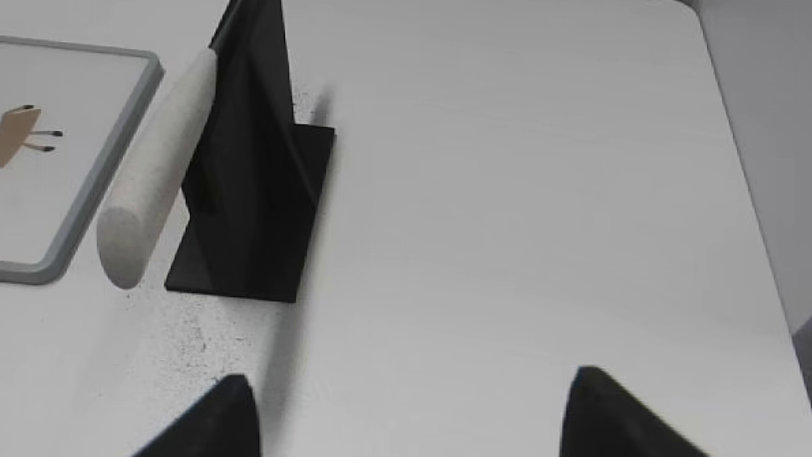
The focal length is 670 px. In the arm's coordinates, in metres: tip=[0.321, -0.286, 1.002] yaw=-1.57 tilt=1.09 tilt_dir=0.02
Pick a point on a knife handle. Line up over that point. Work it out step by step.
Knife handle: pixel (154, 175)
Where the gripper would land: below the image
Offset right in the image ≈ -0.100 m
Offset up in the image ≈ 0.142 m
Image right, in the arm's axes = (cos(yaw), sin(yaw)) = (cos(-1.57), sin(-1.57)) = (0.001, -1.000)
Image up, in the arm's axes = (-sin(yaw), cos(yaw)) = (1.000, 0.001)
Move = offset right · image right + offset up · image up = -0.100 · (0.001, -1.000) + 0.142 · (1.000, 0.001) = (0.142, 0.100) m
Goal = tip + move = (0.321, -0.286) + (0.142, 0.100) = (0.463, -0.186) m
Length of the move = √(0.142² + 0.100²) = 0.174 m
Lined up already (within 0.02 m)? 0.174 ≥ 0.02, so no
